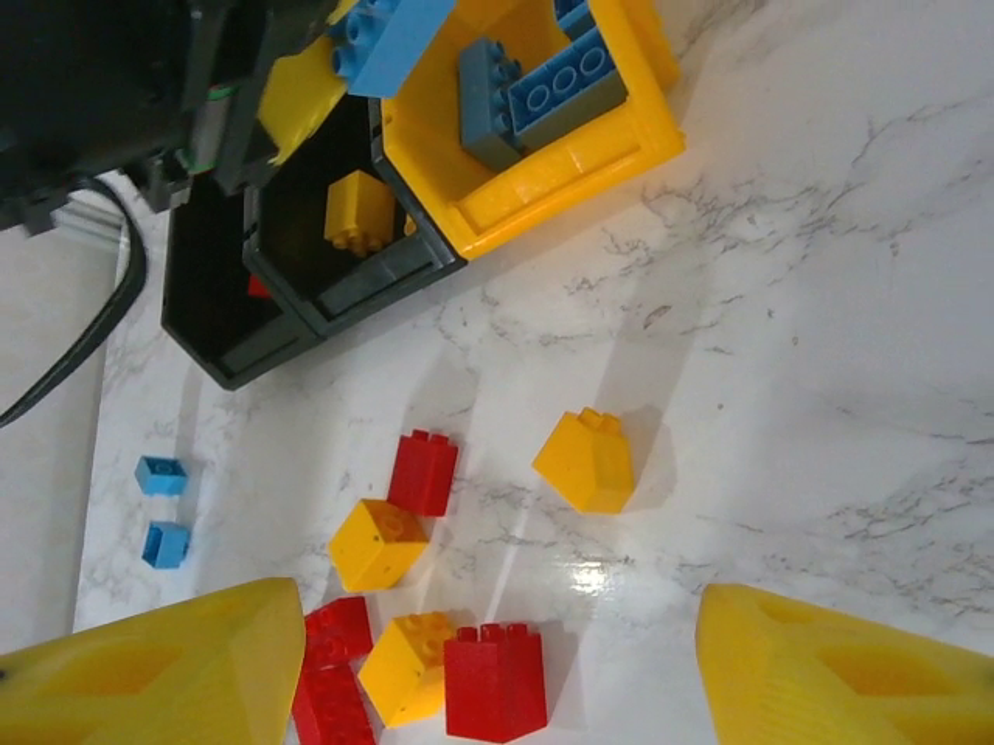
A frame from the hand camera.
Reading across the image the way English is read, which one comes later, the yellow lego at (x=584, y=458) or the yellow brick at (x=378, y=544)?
the yellow lego
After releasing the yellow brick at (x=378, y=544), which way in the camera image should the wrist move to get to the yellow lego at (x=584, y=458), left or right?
right
